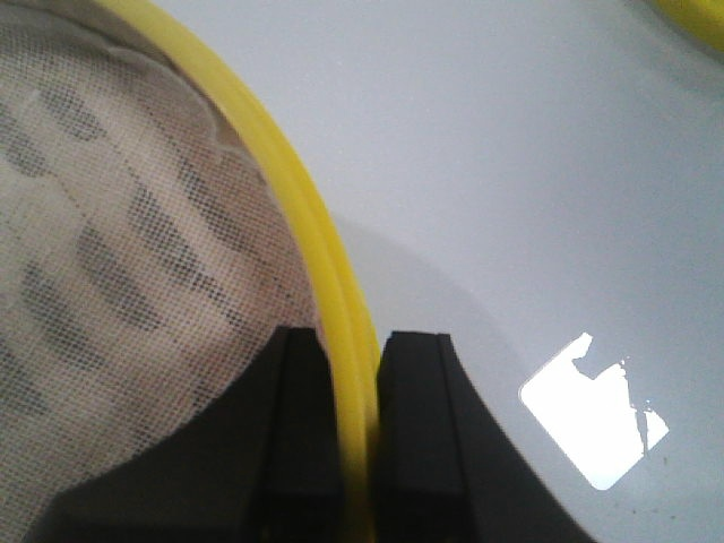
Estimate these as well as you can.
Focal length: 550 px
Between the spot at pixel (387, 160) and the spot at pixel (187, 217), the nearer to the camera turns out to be the spot at pixel (187, 217).
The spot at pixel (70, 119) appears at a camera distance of fourteen centimetres.
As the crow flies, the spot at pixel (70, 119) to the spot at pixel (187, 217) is four centimetres.
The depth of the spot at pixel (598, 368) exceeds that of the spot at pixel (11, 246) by eight centimetres.
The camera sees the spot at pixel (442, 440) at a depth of eight centimetres.
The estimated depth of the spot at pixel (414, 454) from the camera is eight centimetres.
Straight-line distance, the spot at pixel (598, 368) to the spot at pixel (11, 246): twenty-one centimetres.
